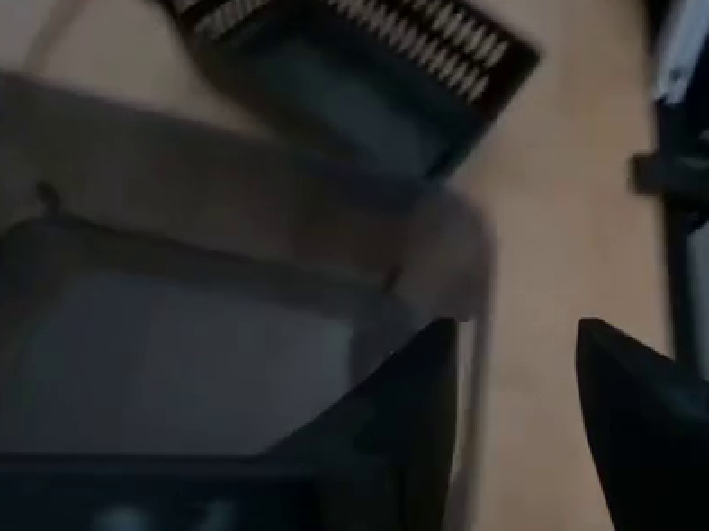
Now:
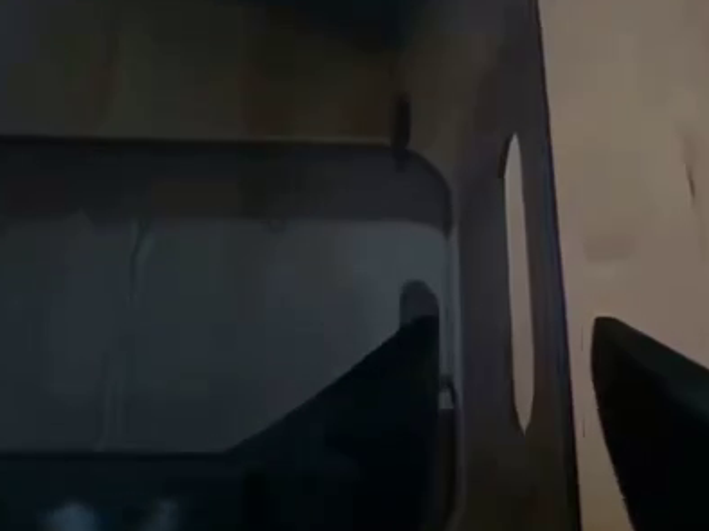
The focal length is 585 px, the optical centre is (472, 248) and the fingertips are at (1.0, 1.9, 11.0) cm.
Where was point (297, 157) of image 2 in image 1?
[316, 281]
